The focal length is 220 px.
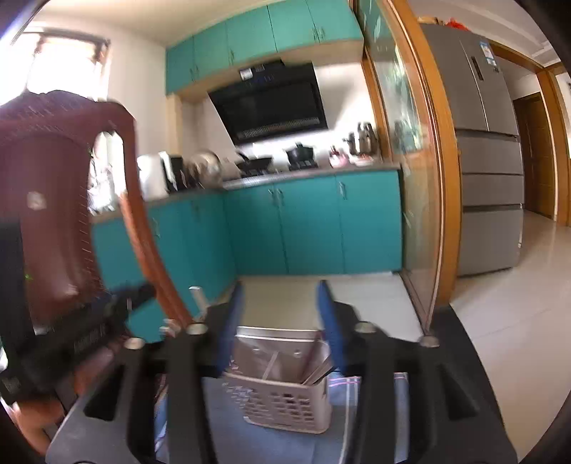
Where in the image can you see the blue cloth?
[228,439]

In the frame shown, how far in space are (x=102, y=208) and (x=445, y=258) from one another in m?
1.655

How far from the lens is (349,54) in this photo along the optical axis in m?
1.343

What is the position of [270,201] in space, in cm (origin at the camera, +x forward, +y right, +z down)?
(152.6, -8.7, -21.0)

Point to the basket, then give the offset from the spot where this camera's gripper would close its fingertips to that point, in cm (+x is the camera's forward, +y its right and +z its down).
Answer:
(286, 403), offset (7.5, 0.3, 17.0)

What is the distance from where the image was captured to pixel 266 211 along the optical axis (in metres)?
1.554

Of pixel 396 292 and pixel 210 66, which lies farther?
pixel 210 66

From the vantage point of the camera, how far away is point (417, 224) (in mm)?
1040

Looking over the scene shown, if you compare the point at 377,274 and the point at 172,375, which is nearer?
the point at 172,375

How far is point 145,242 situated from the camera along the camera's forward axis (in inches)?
12.51

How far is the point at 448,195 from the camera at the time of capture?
813 mm

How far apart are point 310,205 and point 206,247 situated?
0.748 m

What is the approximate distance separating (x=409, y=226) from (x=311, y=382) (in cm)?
129.1

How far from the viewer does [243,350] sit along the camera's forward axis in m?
0.270

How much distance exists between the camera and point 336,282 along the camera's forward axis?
152.0cm

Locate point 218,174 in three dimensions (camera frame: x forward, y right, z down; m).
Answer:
(1.671, -0.518, -0.462)

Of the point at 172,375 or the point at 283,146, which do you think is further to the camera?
the point at 283,146

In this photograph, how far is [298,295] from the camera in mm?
1429

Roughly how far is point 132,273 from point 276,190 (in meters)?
1.044
